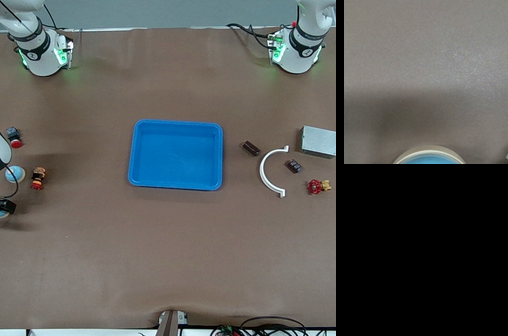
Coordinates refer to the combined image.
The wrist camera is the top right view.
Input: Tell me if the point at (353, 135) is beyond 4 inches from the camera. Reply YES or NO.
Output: YES
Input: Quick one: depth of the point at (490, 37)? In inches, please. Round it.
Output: About 6 inches
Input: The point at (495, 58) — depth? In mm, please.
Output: About 156 millimetres
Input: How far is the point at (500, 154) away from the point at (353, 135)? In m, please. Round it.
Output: About 0.10 metres
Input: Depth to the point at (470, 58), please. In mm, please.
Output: About 156 millimetres
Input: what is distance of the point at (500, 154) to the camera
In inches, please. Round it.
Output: About 6 inches
